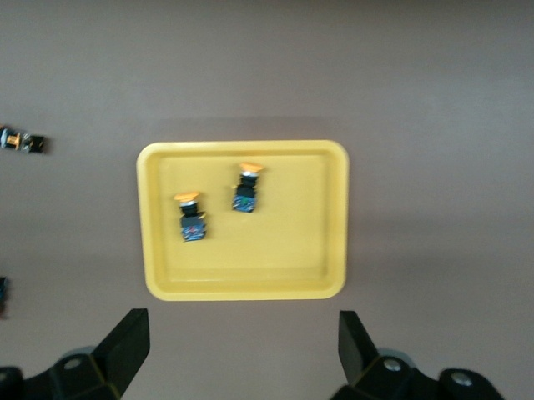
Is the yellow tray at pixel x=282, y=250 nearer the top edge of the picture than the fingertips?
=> Yes
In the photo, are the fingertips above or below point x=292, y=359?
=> Above
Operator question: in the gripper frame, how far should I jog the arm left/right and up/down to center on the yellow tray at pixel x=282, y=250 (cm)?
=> Right: 3.7 cm; down: 7.0 cm
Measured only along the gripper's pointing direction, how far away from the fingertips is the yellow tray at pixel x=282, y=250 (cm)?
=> 38.8 cm
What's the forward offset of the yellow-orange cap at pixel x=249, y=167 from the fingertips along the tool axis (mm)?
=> 372 mm
